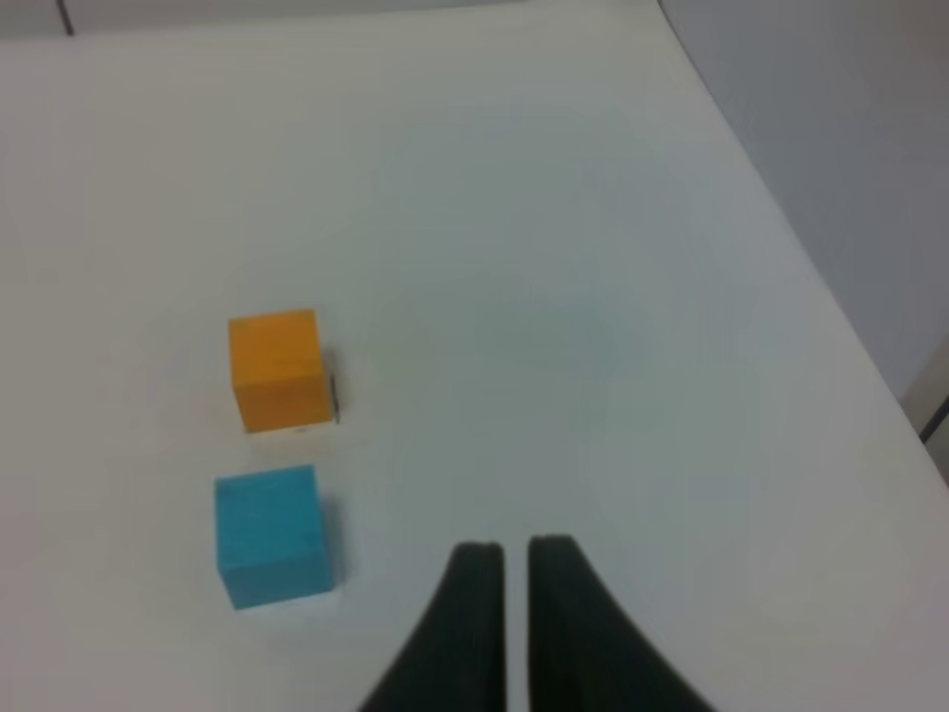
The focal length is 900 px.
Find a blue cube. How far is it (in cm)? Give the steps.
Location: (272, 545)
Edge pixels: (258, 473), (279, 599)
Size in pixels = sqrt((279 - 258)^2 + (599 - 473)^2) = 128 px
Real size ≈ 5.3 cm
Distance from the camera = focal length * real size / size in pixels = 900 * 5.3 / 128 = 37.3 cm
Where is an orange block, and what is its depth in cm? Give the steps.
Location: (278, 378)
Edge pixels: (268, 314), (287, 425)
Size in pixels = sqrt((287 - 268)^2 + (425 - 314)^2) = 113 px
Real size ≈ 5.4 cm
Distance from the camera = focal length * real size / size in pixels = 900 * 5.4 / 113 = 43.0 cm
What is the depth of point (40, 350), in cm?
46.4
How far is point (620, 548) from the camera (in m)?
0.406
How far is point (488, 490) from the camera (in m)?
0.423
